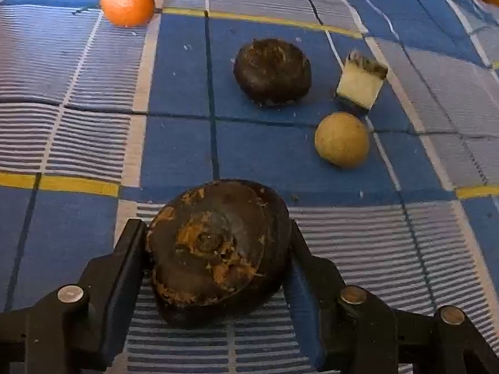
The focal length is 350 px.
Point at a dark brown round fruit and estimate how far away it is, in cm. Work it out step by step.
Location: (217, 246)
Endpoints: (152, 269), (290, 230)
Span in the image = sqrt((290 - 152)**2 + (269 - 230)**2) = 143 px
Physical span ~ 4.3 cm
Distance = focal length * physical span / span in the image = 350 * 4.3 / 143 = 10.5 cm
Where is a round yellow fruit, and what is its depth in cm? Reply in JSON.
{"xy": [342, 137], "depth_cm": 15.3}
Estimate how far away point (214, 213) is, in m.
0.102
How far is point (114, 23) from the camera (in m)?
0.214
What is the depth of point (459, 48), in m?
0.285
